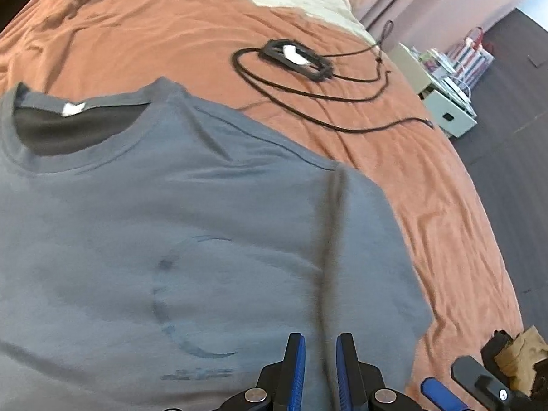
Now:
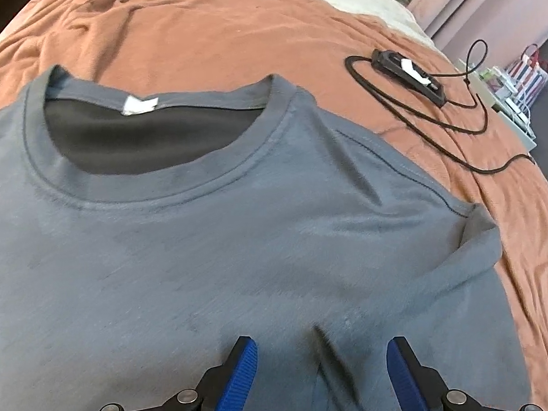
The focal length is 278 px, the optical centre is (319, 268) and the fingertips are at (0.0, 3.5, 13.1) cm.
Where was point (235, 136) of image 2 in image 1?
[129, 124]
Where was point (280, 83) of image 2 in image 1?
[162, 83]
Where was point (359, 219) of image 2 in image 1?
[209, 170]
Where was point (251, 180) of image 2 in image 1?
[138, 150]
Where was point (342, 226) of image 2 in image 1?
[195, 175]
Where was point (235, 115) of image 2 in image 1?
[134, 109]
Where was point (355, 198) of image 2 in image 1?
[209, 156]
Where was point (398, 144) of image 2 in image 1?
[257, 115]
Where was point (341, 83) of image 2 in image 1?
[217, 74]
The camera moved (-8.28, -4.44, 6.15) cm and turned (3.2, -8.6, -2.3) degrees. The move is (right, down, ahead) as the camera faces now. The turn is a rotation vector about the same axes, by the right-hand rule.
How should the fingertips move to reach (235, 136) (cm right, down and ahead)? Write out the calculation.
Match in image 1: (129, 124)
Lens distortion: too large to triangulate
Depth: about 14.2 cm
Right of the camera: about -4.8 cm
Down from the camera: about -7.6 cm
Offset = (right, down, depth) - fingertips = (-4.8, -7.6, 14.2) - (0.0, 3.5, 13.1) = (-4.8, -11.1, 1.1) cm
Between the fingers? no
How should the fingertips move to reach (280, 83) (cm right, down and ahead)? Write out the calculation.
Match in image 1: (162, 83)
Lens distortion: too large to triangulate
Depth: about 16.0 cm
Right of the camera: about -2.7 cm
Down from the camera: about -12.8 cm
Offset = (right, down, depth) - fingertips = (-2.7, -12.8, 16.0) - (0.0, 3.5, 13.1) = (-2.7, -16.3, 2.9) cm
Between the fingers? no
